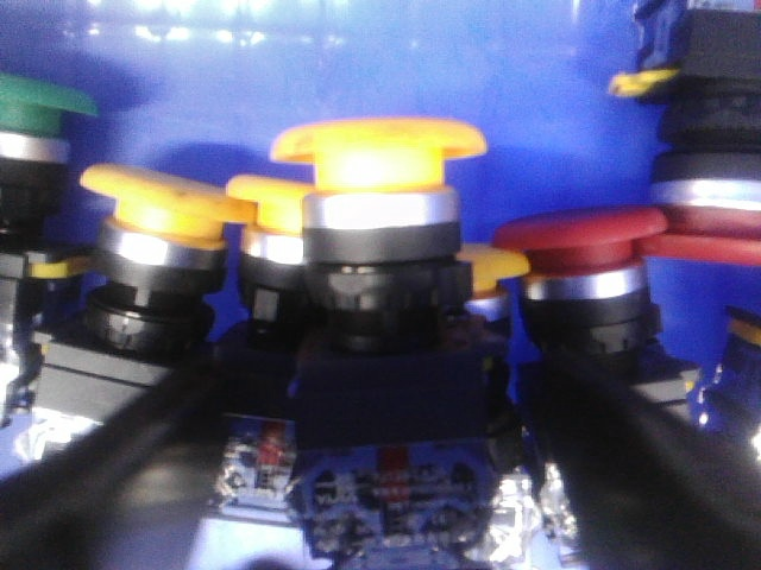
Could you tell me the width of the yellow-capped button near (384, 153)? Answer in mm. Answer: about 12 millimetres
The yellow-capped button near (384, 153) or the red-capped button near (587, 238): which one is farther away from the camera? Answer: the red-capped button
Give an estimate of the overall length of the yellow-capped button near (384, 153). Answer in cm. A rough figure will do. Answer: about 4 centimetres
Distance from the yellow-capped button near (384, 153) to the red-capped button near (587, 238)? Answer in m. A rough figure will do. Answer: about 0.05 metres
